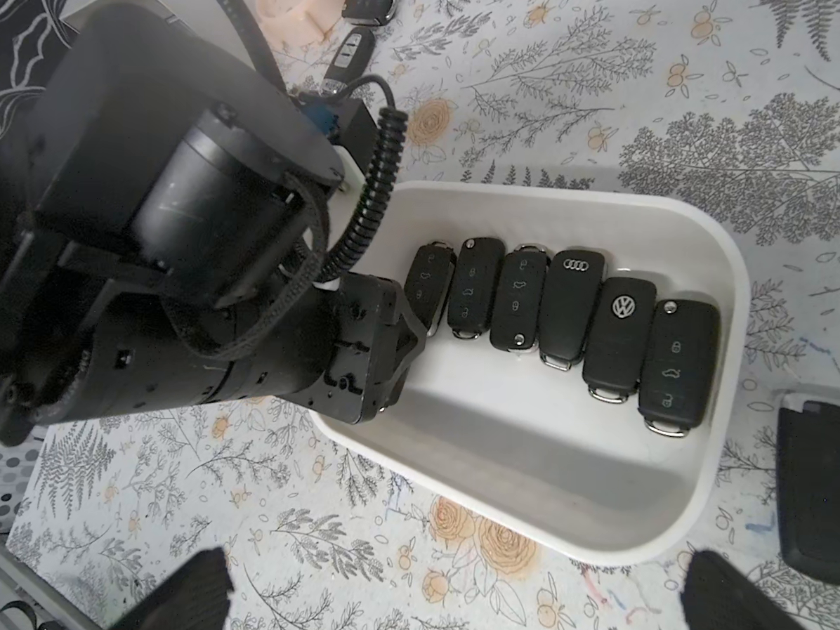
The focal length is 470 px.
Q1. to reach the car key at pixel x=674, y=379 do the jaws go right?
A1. yep

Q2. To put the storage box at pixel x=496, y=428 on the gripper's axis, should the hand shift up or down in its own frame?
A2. down

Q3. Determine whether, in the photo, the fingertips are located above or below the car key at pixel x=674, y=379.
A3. below

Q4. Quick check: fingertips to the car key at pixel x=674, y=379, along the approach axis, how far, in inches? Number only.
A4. 5.7

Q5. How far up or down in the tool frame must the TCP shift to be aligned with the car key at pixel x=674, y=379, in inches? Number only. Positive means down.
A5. 2.2

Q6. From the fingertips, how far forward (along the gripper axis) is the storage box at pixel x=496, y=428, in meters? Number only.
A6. 0.179

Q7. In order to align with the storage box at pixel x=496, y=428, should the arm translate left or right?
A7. right

